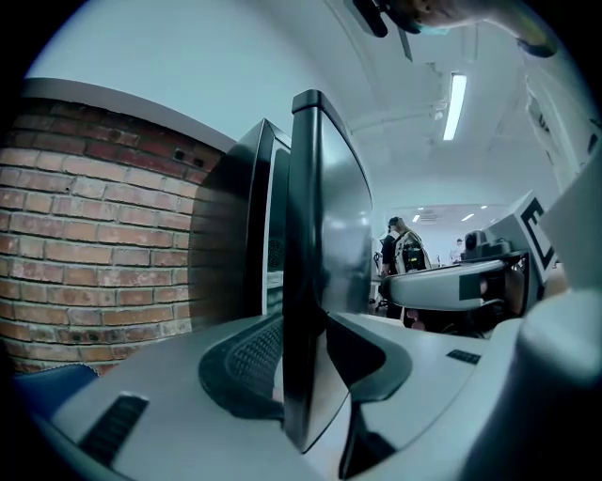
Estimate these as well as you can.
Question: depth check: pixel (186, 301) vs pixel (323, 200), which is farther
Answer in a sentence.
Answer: From the camera's viewpoint, the farther of pixel (186, 301) and pixel (323, 200) is pixel (186, 301).

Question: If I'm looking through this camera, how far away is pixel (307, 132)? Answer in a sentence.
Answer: The camera sees pixel (307, 132) at a depth of 10.3 centimetres.

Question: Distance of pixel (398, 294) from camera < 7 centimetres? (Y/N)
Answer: N

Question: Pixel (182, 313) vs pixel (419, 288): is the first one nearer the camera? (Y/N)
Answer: N

